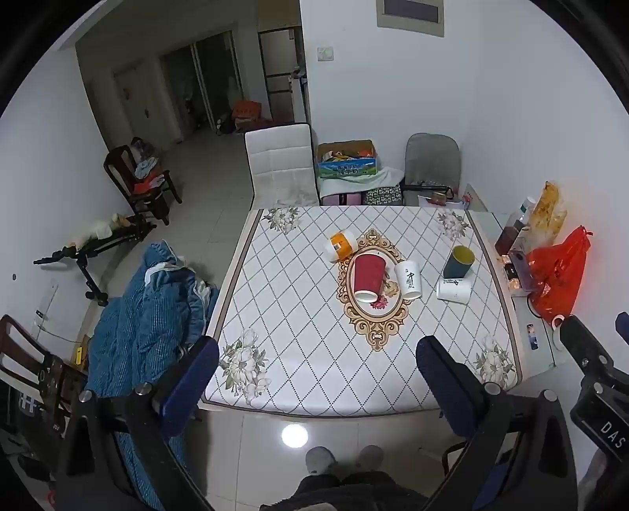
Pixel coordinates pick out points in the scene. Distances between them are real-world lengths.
how far between the spot at pixel 246,137 and the spot at pixel 287,190
Roughly is fine.

Just about 451 millimeters.

Which one is more in the foreground, the spot at pixel 209,392 or the white chair at 281,167?

It looks like the spot at pixel 209,392 is nearer.

distance the spot at pixel 319,135 and the spot at pixel 379,216
Roughly is fine.

That's roughly 897 millimeters.

Does this frame include the patterned table? (yes/no)

yes

Give the pixel coordinates of the red paper cup.

368,277

